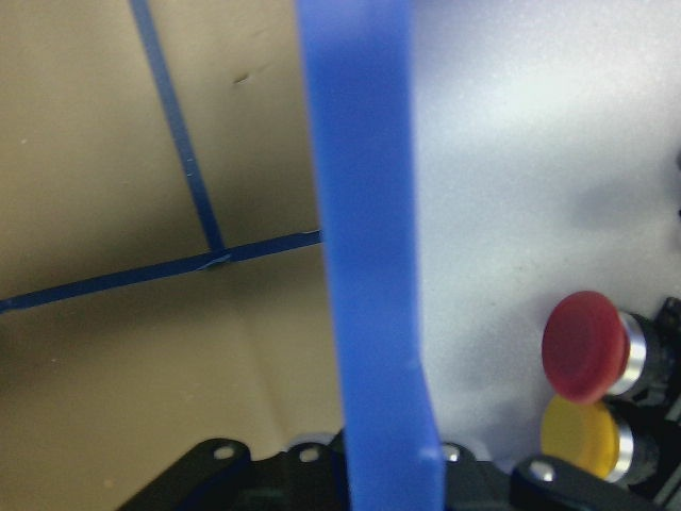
Seen from the camera, the point at column 70, row 404 lies at a depth of 36.6 cm.
The point at column 218, row 479 has a depth from the camera of 10.2 cm.
The point at column 336, row 462 lies at roughly 11.2 cm from the camera.
